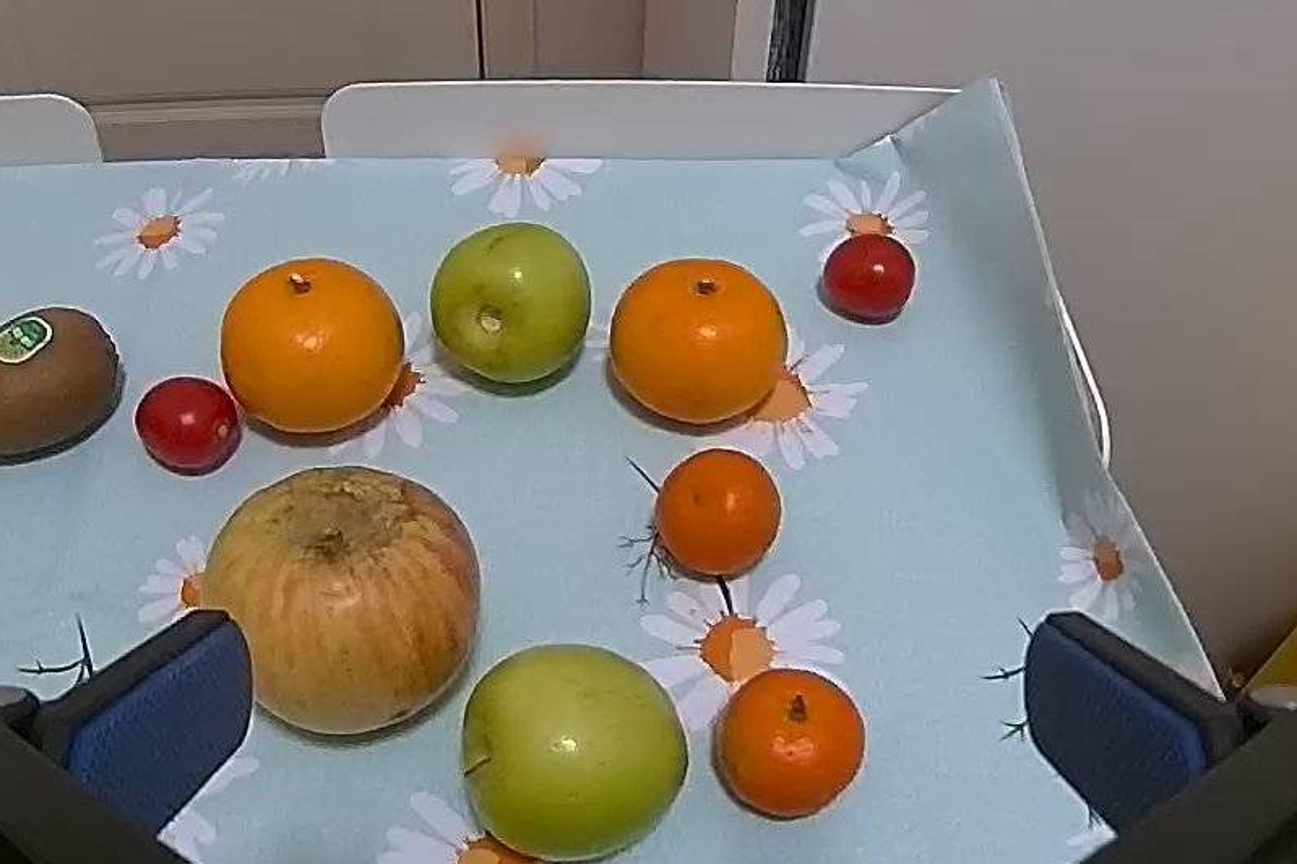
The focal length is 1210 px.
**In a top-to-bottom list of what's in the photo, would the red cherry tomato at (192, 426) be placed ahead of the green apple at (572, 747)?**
Yes

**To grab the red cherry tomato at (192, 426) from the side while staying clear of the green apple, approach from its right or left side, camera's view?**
Left

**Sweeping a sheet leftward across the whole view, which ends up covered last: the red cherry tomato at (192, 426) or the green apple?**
The red cherry tomato

